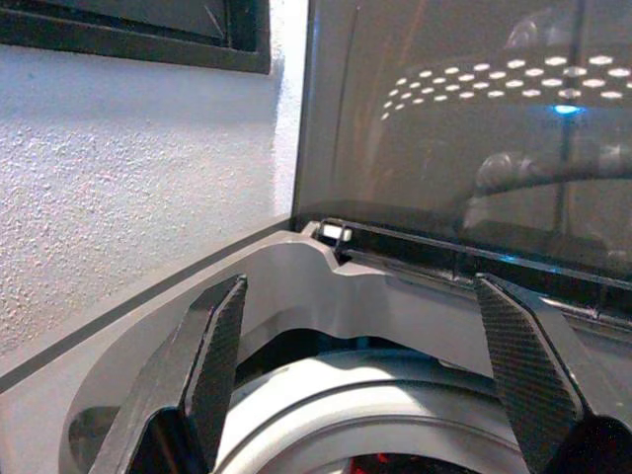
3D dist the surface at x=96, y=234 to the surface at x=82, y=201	3.5 centimetres.
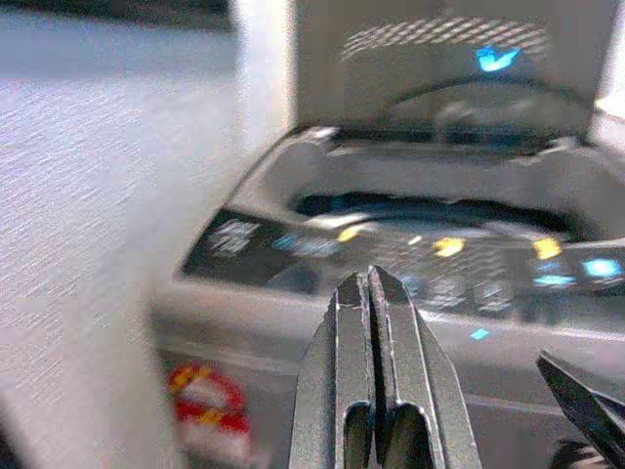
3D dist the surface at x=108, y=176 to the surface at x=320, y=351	43.6 centimetres.
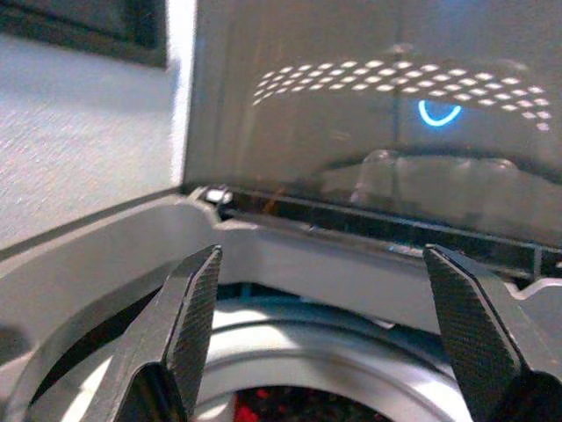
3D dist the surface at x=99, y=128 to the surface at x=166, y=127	12.6 centimetres.
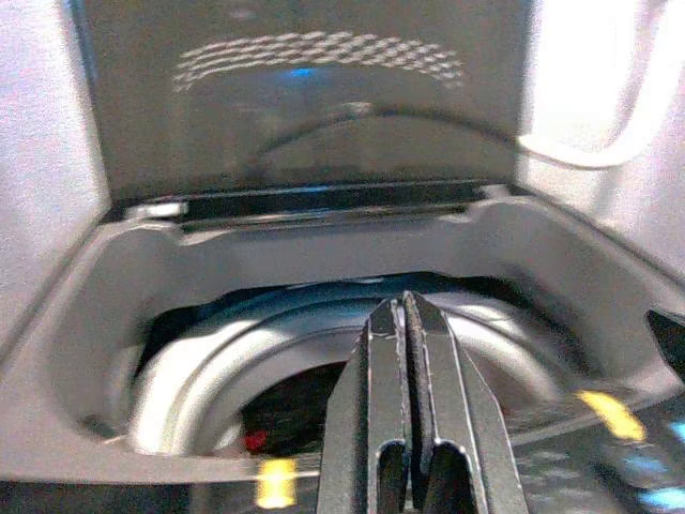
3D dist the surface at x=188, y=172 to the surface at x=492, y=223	31.5 centimetres.
